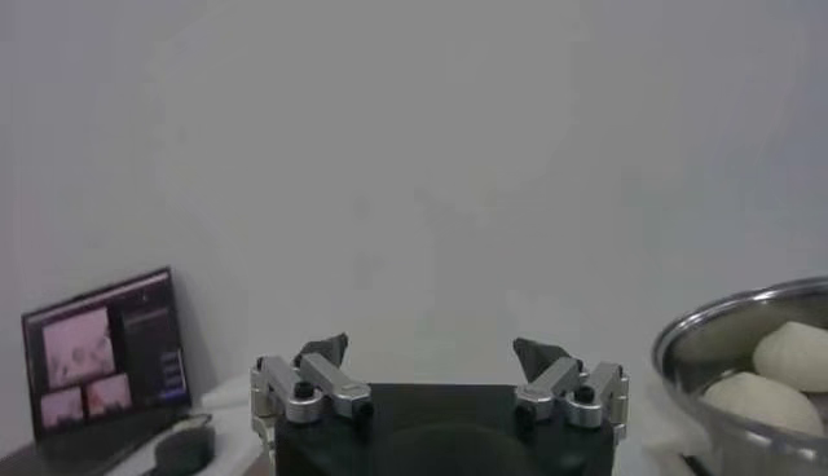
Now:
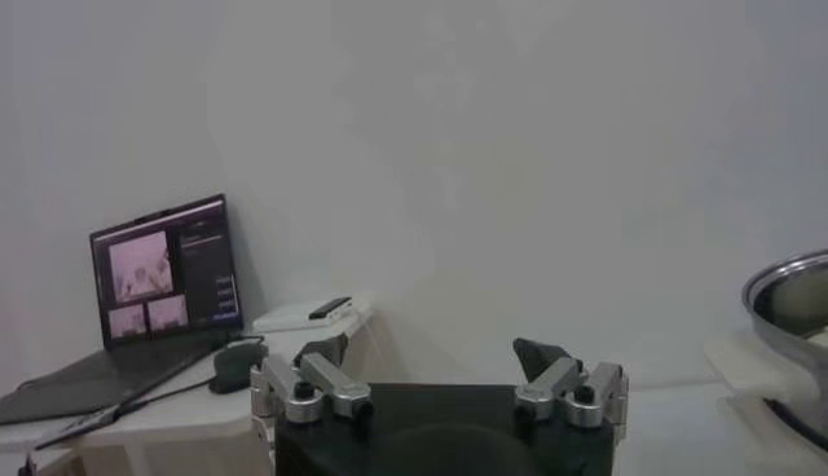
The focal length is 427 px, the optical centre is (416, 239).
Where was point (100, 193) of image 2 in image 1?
[34, 271]
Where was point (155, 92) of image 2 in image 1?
[97, 168]
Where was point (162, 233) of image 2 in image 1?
[103, 310]
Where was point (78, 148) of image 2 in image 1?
[10, 225]
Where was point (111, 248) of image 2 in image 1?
[46, 330]
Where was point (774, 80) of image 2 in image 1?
[669, 148]
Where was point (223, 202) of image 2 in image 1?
[168, 275]
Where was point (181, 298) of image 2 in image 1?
[124, 377]
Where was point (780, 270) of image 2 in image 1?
[681, 325]
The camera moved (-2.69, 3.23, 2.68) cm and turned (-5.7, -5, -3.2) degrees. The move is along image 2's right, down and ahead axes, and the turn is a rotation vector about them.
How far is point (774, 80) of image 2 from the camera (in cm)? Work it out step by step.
Match in image 1: (669, 148)
Lens distortion: small
With the camera's turn undone = (669, 148) rotated by (5.7, 5, 3.2) degrees = (736, 112)
Disparity in x = 736 - 774 = -38 px
Pixels from centre = 736 - 416 = 320 px
Depth = (focal length * move right - pixels from centre * move ahead) / disparity = (427 * (-2.69) - 320 * 2.68) / (-38) = (-1148.63 - 857.6) / (-38) = -2006.23 / (-38) = 52.8 cm
